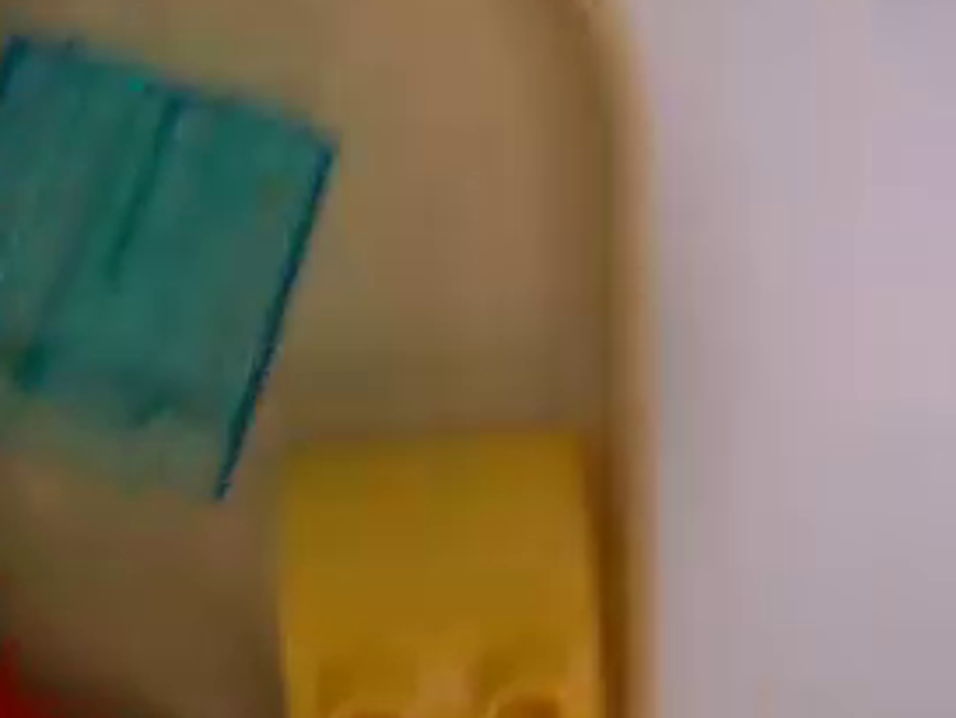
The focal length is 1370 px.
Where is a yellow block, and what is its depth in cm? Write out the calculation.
Position in the image: (449, 695)
Edge pixels: (289, 711), (603, 686)
Size in pixels = sqrt((603 - 289)^2 + (711 - 686)^2) = 315 px
Actual size ≈ 3.2 cm
Depth = focal length * actual size / size in pixels = 1370 * 3.2 / 315 = 13.9 cm
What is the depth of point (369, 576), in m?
0.139
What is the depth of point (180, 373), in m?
0.142
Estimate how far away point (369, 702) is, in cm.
14.0
